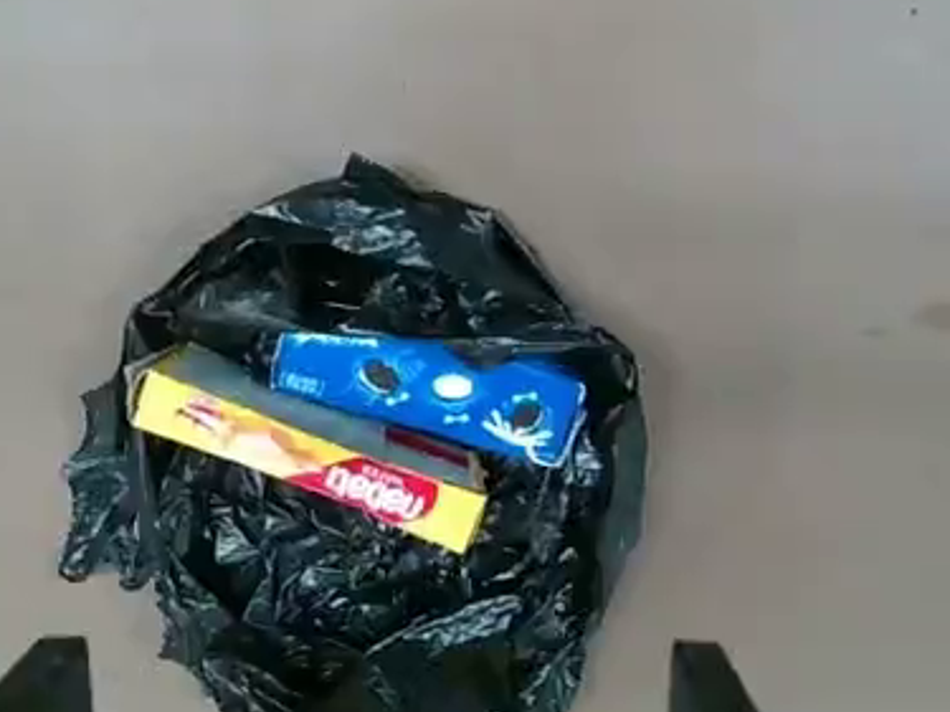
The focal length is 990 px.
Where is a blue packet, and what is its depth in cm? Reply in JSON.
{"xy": [520, 411], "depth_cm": 56.4}
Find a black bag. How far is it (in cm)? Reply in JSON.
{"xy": [401, 660], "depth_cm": 63.7}
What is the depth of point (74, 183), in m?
0.596
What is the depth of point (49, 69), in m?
0.580
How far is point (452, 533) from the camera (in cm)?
54.8
